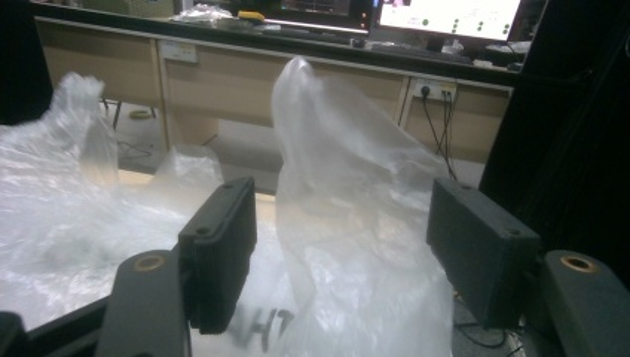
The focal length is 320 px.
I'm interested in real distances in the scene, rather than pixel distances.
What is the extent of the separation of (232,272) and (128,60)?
1.843m

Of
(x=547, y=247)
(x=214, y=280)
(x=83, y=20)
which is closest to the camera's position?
(x=214, y=280)

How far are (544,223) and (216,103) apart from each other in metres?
1.479

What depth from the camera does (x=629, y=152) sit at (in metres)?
0.854

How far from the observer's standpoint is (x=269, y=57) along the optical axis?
1457 millimetres

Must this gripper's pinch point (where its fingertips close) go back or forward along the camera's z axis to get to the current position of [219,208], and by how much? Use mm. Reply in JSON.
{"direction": "back", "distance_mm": 30}

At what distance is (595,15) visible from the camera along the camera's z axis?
862 millimetres

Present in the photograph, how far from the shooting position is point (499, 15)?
1380 millimetres

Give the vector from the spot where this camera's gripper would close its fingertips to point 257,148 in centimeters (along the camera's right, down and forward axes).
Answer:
(-40.1, -21.9, 212.4)

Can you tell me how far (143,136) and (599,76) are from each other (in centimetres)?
228.4

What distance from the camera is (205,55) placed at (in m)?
1.500

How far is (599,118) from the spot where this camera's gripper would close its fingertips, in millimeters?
1117

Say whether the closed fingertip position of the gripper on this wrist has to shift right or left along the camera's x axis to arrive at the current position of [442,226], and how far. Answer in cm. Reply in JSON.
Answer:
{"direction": "right", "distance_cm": 2.9}

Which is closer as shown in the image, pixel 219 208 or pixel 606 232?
pixel 219 208

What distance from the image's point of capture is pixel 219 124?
2321 millimetres

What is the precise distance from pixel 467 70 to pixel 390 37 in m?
0.761

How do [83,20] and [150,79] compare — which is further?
[150,79]

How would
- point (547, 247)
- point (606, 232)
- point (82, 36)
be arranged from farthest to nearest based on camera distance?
1. point (82, 36)
2. point (547, 247)
3. point (606, 232)

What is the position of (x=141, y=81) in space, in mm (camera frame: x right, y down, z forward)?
(-872, -494, 1622)

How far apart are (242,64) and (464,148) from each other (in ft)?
3.618

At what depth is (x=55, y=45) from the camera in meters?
1.592

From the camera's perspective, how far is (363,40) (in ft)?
5.217

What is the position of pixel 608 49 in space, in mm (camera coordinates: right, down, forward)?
(779, -342, 852)

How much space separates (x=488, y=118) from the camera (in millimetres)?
1429

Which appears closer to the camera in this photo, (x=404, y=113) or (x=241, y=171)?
(x=404, y=113)

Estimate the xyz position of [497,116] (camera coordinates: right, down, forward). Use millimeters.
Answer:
(805, -274, 1418)

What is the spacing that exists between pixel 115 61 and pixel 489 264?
1.925 metres
